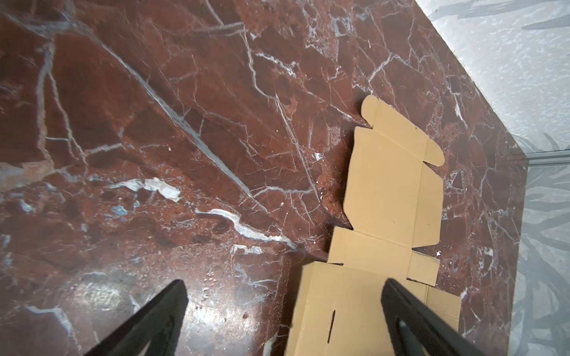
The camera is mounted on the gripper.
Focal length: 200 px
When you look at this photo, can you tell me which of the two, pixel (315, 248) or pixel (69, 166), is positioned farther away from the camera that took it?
pixel (315, 248)
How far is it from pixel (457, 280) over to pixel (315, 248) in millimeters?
379 millimeters
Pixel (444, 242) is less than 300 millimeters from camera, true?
nope
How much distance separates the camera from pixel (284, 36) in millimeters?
253 millimeters
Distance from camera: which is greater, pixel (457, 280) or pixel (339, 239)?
pixel (457, 280)
